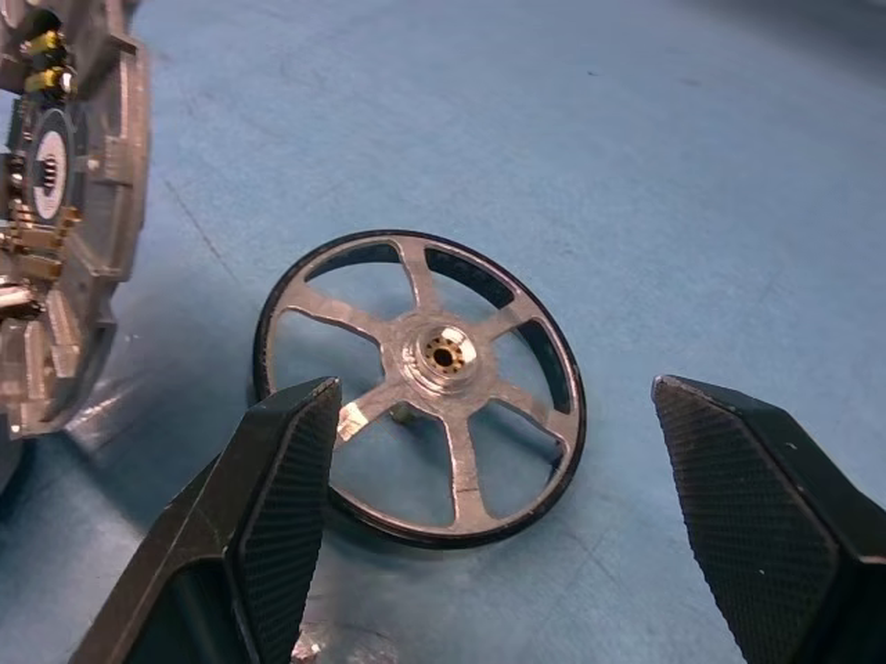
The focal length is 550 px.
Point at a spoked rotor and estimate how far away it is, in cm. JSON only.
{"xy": [438, 356], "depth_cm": 13.6}
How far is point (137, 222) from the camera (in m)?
0.083
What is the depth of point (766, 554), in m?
0.070
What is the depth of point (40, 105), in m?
0.111
